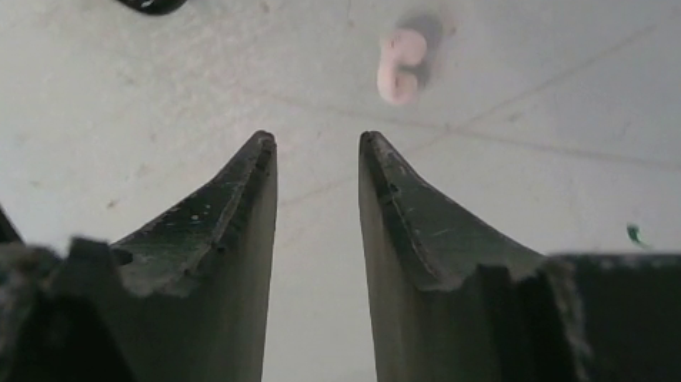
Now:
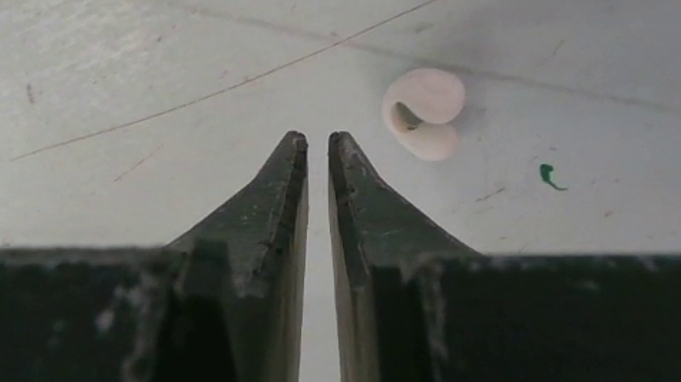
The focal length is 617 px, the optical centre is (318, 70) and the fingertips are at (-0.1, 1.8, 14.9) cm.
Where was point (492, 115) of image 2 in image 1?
[579, 185]
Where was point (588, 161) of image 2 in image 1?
[669, 223]
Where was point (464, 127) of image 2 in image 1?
[557, 196]
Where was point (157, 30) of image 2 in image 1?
[317, 128]
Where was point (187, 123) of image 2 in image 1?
[338, 198]
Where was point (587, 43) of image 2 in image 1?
[651, 123]
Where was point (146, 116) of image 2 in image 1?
[308, 193]
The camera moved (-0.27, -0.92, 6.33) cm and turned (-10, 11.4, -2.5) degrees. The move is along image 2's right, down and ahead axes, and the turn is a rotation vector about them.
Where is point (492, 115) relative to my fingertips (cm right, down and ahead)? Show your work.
In image 1: (579, 185)
Lens distortion: small
Corrected for the turn = (579, 185) rotated by (10, -11.4, 2.5) degrees = (438, 80)
Parallax in x = 438 − 492 = -54 px
Pixels from centre = 438 − 318 = 120 px
Depth = (focal length × move right − pixels from centre × move ahead) ÷ parallax = (617 × (-0.27) − 120 × 6.33) ÷ (-54) = (-166.59 − 759.6) ÷ (-54) = -926.19 ÷ (-54) = 17.2 cm
Right of the camera = (x − centre x) × depth ÷ focal length = (492 − 318) × 17.2 ÷ 617 = 4.9 cm
Down from the camera = (y − centre y) × depth ÷ focal length = (115 − 70) × 17.2 ÷ 617 = 1.3 cm
Offset = (right, down, depth) − fingertips = (4.9, 1.3, 17.2) − (-0.1, 1.8, 14.9) = (5.0, -0.5, 2.3) cm
Between the fingers? no
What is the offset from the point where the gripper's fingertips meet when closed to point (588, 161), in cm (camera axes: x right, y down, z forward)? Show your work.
In image 1: (669, 223)
Lens distortion: small
Corrected for the turn = (669, 223) rotated by (10, -11.4, 2.5) degrees = (510, 115)
Parallax in x = 510 − 588 = -78 px
Pixels from centre = 510 − 318 = 192 px
Depth = (focal length × move right − pixels from centre × move ahead) ÷ parallax = (617 × (-0.27) − 192 × 6.33) ÷ (-78) = (-166.59 − 1215.36) ÷ (-78) = -1381.95 ÷ (-78) = 17.7 cm
Right of the camera = (x − centre x) × depth ÷ focal length = (588 − 318) × 17.7 ÷ 617 = 7.7 cm
Down from the camera = (y − centre y) × depth ÷ focal length = (161 − 70) × 17.7 ÷ 617 = 2.6 cm
Offset = (right, down, depth) − fingertips = (7.7, 2.6, 17.7) − (-0.1, 1.8, 14.9) = (7.8, 0.8, 2.8) cm
Between the fingers? no
